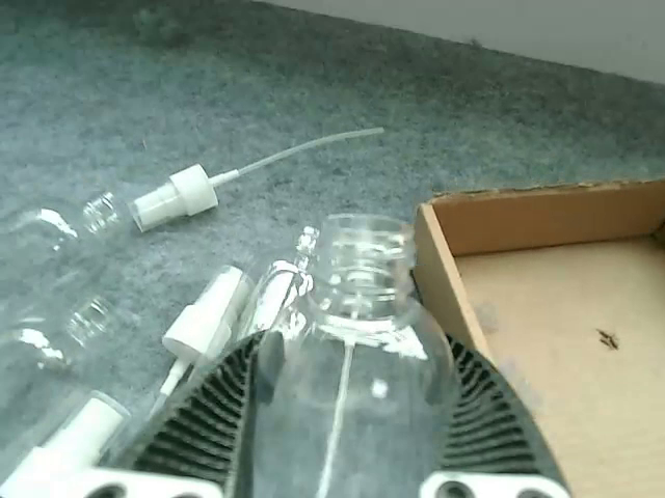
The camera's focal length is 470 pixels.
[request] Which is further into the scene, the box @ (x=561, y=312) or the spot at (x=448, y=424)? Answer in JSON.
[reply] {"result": "box @ (x=561, y=312)"}
